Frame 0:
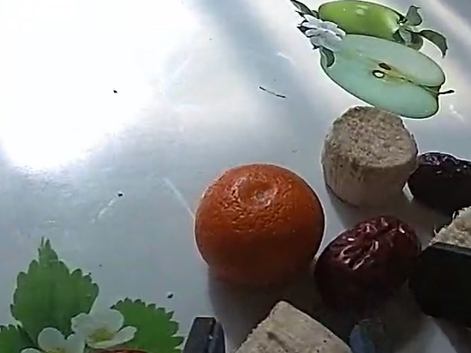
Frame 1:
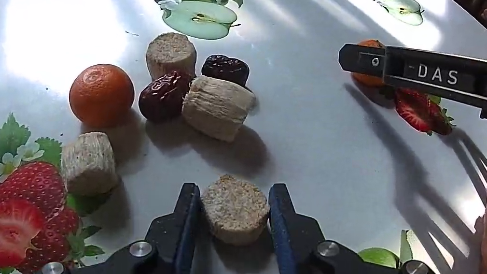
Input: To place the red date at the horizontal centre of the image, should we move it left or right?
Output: right
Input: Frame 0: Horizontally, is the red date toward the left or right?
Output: right
